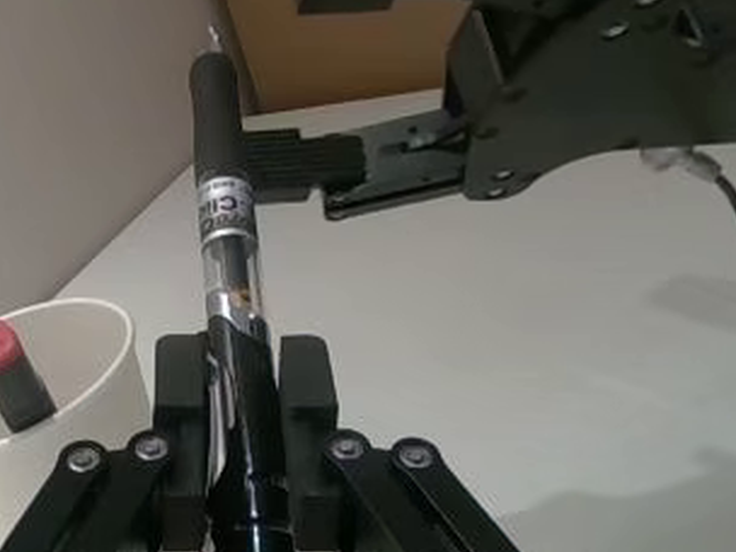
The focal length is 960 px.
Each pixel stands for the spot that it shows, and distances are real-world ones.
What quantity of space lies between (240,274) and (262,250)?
439 mm

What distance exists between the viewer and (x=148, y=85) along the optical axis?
752mm

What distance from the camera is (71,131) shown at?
66.6 cm

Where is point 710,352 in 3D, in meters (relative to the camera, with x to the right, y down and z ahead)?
(0.138, 0.030, 0.426)

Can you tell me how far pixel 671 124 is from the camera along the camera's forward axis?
0.25 meters

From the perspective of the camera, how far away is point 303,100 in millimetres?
852

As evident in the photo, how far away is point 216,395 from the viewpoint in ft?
0.54

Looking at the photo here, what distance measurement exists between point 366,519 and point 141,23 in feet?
2.19

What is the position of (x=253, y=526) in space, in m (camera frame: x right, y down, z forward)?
(-0.018, 0.039, 0.151)

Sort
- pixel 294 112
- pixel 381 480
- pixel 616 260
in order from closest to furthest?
pixel 381 480
pixel 616 260
pixel 294 112

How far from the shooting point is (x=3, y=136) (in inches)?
23.66

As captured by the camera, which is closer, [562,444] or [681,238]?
[562,444]

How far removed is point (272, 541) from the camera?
5.95 inches

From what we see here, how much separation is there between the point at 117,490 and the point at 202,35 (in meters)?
0.73

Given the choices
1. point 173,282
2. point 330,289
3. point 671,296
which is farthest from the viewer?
point 173,282

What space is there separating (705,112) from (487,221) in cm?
33.1

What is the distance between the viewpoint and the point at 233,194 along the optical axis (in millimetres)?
186

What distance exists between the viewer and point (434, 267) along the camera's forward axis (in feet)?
1.77

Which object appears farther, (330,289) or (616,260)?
(330,289)

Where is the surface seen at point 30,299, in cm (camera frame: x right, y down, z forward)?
(-22.7, 1.7, 62.2)

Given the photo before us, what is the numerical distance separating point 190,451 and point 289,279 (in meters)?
0.41

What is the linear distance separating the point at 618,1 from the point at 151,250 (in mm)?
512

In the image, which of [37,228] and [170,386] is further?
[37,228]
